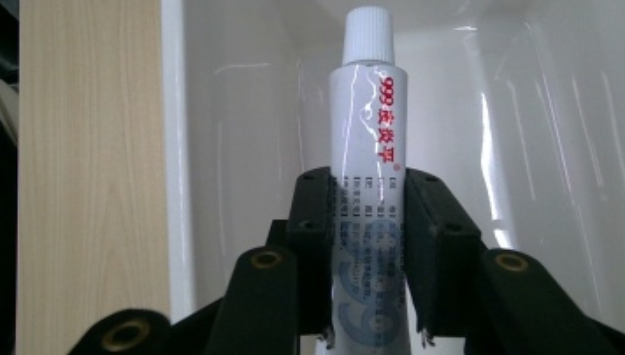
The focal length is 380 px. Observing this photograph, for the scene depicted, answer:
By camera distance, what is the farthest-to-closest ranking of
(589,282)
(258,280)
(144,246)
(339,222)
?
(144,246)
(589,282)
(339,222)
(258,280)

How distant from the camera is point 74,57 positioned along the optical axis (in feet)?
0.914

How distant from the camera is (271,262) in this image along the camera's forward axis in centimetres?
7.2

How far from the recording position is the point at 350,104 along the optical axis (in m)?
0.100

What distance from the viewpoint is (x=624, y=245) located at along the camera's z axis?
194 mm

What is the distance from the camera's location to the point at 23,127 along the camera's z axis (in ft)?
0.905

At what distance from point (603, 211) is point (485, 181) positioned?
6.2cm

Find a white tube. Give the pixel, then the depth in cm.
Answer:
(369, 144), 9.6 cm

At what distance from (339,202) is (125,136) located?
8.51 inches

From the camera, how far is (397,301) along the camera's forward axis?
0.091 meters

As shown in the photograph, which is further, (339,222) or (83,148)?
(83,148)

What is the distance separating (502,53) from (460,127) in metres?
0.053

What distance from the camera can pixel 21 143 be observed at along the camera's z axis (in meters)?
0.274

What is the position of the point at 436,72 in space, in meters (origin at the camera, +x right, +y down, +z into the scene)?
(0.076, -0.065, 0.231)

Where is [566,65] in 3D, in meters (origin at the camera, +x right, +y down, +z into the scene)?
(0.145, -0.064, 0.209)

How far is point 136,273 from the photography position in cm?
24.7

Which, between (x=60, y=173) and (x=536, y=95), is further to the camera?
(x=60, y=173)

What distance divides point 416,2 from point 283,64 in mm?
81
